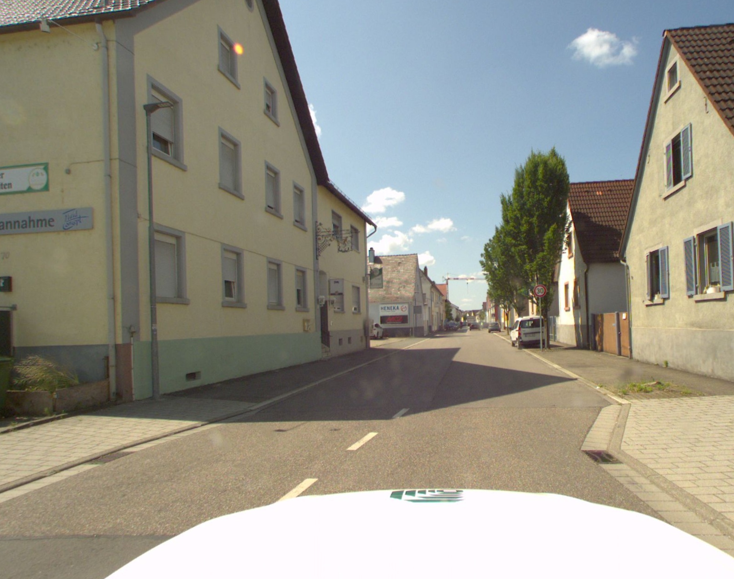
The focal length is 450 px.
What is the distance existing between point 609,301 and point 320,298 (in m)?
13.5

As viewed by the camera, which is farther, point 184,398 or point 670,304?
point 670,304

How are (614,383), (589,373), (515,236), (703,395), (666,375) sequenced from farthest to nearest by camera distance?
(515,236)
(589,373)
(666,375)
(614,383)
(703,395)

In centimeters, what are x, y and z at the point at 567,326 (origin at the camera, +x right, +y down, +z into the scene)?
(1182, 213, 2496)

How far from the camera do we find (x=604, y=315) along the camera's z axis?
1838cm

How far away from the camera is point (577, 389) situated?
9.17 metres

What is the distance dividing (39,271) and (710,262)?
15278mm

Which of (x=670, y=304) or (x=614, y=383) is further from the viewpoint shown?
(x=670, y=304)

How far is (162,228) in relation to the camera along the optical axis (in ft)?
37.0

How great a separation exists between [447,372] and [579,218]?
44.5 feet

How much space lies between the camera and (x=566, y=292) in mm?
25225

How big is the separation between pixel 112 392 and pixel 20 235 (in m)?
3.97

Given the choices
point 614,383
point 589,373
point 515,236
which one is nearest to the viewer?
point 614,383

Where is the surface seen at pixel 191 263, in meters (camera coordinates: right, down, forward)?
(-4.49, -0.63, 12.45)

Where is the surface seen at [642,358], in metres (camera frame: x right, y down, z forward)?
(9.27, 2.28, 13.90)

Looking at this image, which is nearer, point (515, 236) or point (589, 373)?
point (589, 373)

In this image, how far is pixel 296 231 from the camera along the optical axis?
18.6 m

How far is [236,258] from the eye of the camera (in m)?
14.5

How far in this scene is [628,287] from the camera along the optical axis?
15.0m

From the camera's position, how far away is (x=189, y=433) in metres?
7.32

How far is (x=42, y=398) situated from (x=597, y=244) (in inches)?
842

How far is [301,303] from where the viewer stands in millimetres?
19212

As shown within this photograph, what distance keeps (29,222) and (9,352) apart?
2.74 m
